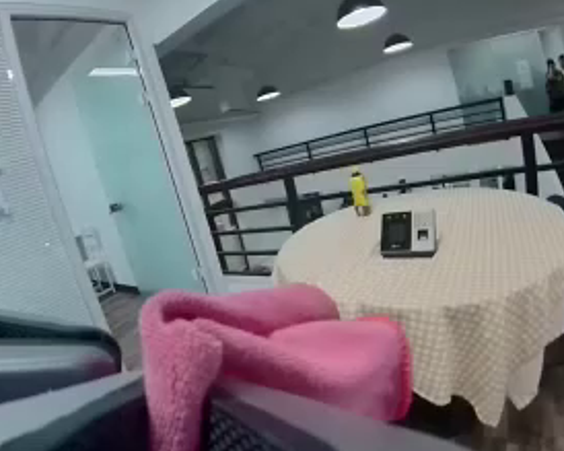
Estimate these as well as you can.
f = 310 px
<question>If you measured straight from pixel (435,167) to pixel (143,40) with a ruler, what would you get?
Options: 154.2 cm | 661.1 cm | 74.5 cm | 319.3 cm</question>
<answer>661.1 cm</answer>
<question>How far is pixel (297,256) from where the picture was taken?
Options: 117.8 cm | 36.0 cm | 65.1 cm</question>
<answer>117.8 cm</answer>
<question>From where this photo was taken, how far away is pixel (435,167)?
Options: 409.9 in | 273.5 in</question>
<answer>273.5 in</answer>
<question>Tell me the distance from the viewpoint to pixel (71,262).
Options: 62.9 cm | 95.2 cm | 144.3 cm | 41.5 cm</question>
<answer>144.3 cm</answer>
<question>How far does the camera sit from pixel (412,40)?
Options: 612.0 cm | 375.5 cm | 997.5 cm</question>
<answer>612.0 cm</answer>
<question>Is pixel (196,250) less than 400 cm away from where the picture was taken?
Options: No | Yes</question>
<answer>Yes</answer>
